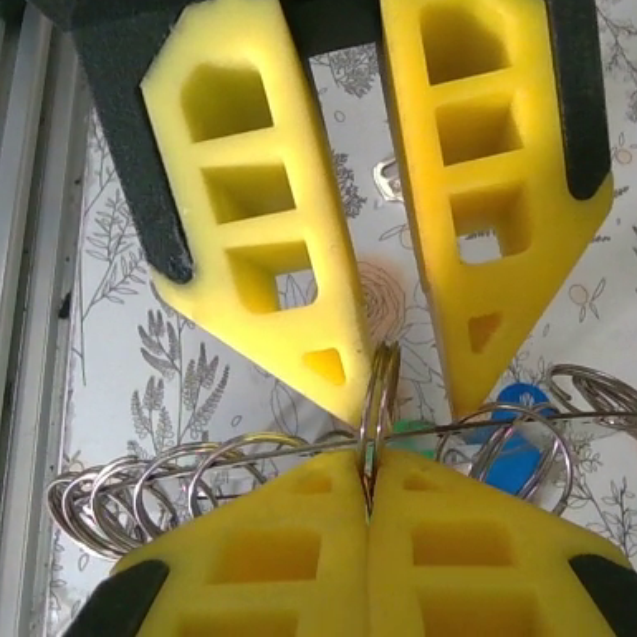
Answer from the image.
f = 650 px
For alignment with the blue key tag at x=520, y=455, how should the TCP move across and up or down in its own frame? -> 5.7cm to the right, 9.4cm down
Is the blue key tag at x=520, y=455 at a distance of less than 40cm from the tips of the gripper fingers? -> yes
